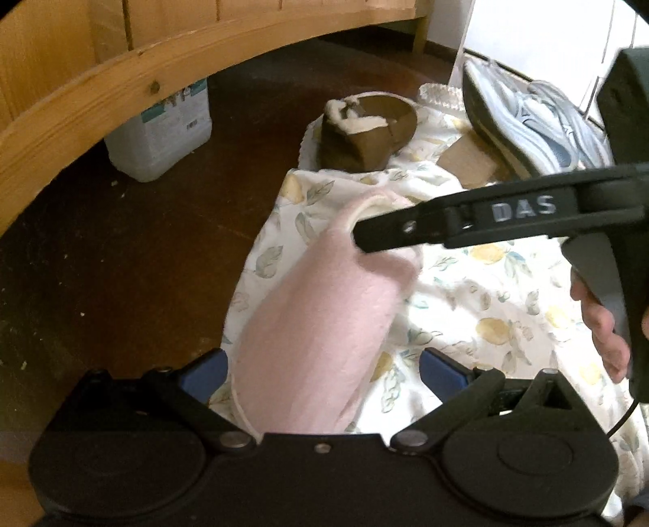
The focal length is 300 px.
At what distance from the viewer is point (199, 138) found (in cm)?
36.5

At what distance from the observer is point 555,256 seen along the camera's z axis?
0.31m

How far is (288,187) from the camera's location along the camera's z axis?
27.5cm

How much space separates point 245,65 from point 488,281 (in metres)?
0.69

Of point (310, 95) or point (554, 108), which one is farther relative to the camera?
point (310, 95)

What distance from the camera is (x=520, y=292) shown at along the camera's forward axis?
0.942ft

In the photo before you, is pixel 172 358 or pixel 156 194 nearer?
pixel 172 358

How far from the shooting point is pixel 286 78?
541 millimetres

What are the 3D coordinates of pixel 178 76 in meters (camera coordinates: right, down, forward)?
(-0.081, -0.112, 0.128)

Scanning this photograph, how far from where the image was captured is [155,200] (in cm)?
31.4

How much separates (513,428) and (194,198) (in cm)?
35.2

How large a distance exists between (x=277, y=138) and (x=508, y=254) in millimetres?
341

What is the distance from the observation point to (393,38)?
865 millimetres

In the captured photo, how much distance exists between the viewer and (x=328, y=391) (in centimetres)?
15.9

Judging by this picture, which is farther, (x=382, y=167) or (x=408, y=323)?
(x=382, y=167)

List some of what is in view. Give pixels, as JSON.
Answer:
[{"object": "pink slipper", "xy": [321, 320]}]

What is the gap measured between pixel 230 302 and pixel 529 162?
38.8cm

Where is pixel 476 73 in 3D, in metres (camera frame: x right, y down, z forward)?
(0.217, -0.289, 0.319)
